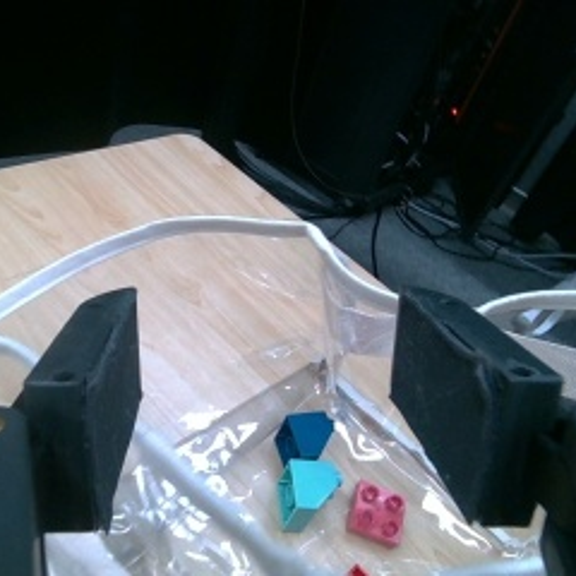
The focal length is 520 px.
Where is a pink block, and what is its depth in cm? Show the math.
Location: (375, 510)
Edges: (352, 506), (402, 522)
Apparent span = sqrt((402 - 352)**2 + (522 - 506)**2) = 52 px
Real span ~ 3.3 cm
Distance from the camera = focal length * real span / apparent span = 520 * 3.3 / 52 = 33.0 cm
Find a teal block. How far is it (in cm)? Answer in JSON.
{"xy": [306, 490], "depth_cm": 30.6}
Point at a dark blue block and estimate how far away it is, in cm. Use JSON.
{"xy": [306, 435], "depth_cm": 33.5}
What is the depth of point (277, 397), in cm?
39.0
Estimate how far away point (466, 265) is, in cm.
177.5
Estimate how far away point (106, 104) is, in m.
1.486
